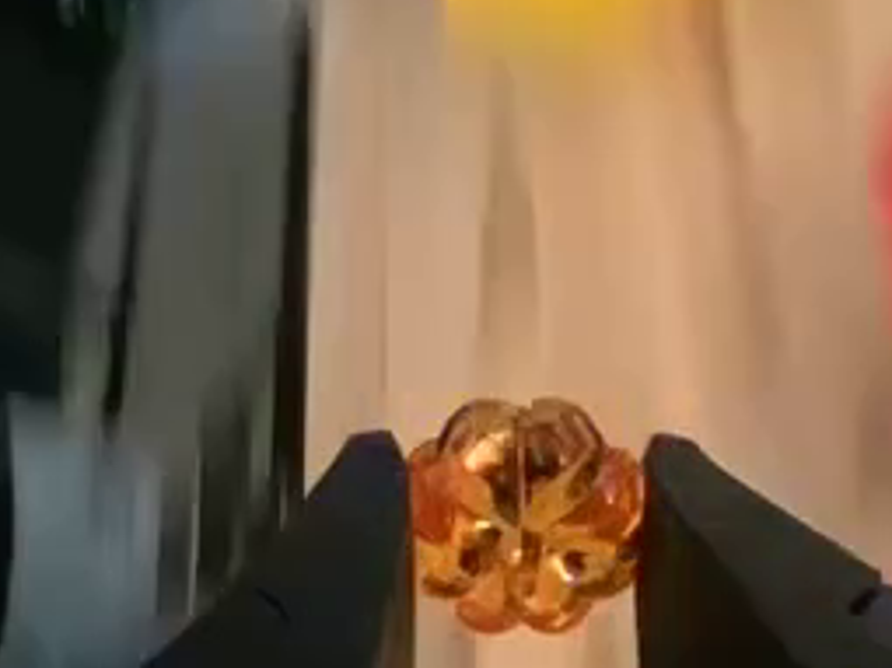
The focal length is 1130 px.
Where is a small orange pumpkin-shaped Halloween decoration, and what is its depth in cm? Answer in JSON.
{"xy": [526, 536], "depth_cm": 9.7}
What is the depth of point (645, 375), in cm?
38.5
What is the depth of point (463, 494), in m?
0.097
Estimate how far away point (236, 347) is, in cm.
55.3
